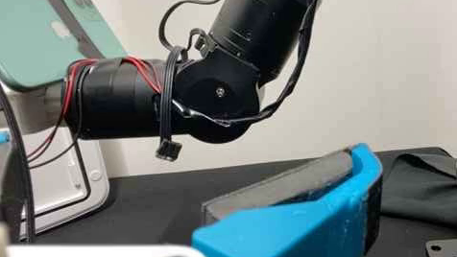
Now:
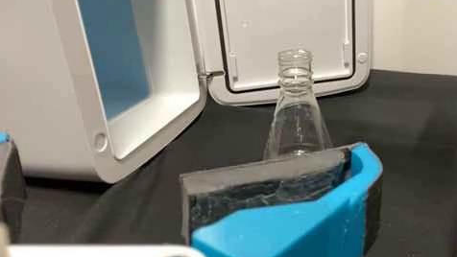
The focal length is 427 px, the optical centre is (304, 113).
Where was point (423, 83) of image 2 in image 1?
[174, 185]
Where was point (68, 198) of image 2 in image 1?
out of view
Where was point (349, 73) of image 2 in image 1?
[84, 194]
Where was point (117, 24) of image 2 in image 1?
out of view
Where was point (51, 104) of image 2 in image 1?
out of view
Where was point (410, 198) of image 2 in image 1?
out of view
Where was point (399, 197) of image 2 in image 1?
out of view
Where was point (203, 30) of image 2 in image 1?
out of view
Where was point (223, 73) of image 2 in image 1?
out of view
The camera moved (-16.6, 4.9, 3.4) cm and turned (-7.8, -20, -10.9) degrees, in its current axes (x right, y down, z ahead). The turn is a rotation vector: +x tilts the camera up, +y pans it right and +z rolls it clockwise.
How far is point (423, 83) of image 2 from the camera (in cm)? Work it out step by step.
In image 1: (174, 185)
Lens distortion: small
Without the rotation = (174, 185) rotated by (7.8, 20, 10.9) degrees = (322, 114)
Disparity in x = 322 − 423 = -101 px
Pixels from centre = 322 − 304 = 18 px
Depth = (focal length × move right − pixels from centre × move ahead) / disparity = (427 × (-16.6) − 18 × 3.4) / (-101) = (-7088.2 − 61.2) / (-101) = -7149.4 / (-101) = 70.8 cm
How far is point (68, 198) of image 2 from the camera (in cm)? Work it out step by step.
In image 1: out of view, so can't triangulate
Depth by eye ≈ 44.5 cm
